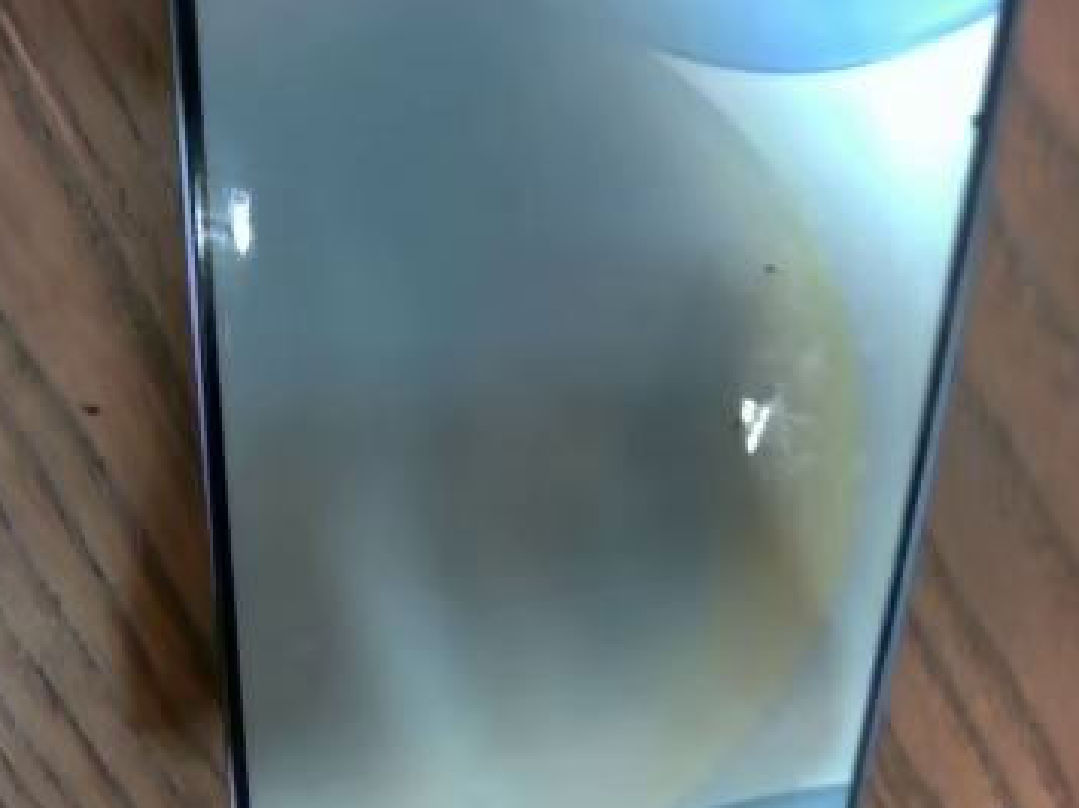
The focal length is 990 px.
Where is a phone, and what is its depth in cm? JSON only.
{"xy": [579, 220], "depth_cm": 9.1}
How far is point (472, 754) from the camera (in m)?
0.11
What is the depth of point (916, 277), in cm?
9.7
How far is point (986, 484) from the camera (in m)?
0.12
